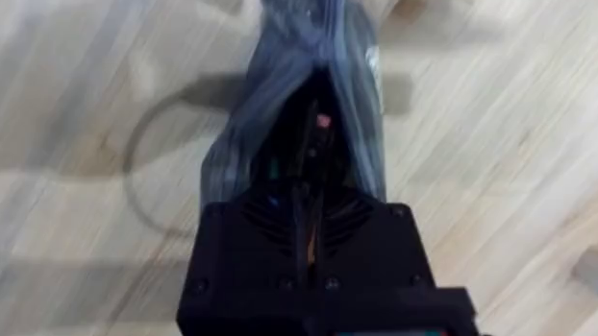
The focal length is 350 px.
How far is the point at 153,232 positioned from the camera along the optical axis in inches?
11.39

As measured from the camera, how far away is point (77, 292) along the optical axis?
0.30 m

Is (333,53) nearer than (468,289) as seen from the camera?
Yes

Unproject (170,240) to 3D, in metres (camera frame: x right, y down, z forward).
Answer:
(-0.105, 0.059, 0.291)

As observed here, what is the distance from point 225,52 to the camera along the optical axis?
0.25 meters

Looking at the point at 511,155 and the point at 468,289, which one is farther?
the point at 468,289

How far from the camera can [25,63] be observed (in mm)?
253

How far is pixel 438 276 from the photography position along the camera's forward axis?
1.008 ft

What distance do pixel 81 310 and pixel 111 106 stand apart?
0.18 metres

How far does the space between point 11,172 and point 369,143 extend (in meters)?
0.27

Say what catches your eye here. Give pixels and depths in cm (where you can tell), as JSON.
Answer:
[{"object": "bag", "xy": [284, 101]}, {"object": "thin dark pen", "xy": [313, 149], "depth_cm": 18.0}]

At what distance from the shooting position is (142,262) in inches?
11.65

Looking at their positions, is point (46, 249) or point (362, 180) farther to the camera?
point (46, 249)

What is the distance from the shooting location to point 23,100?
0.853 ft

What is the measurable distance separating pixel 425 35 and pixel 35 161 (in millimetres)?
308

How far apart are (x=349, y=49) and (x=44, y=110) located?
22.9 centimetres

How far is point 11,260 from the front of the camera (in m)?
0.29

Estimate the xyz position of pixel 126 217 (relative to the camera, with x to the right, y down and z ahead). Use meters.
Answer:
(-0.138, 0.040, 0.285)
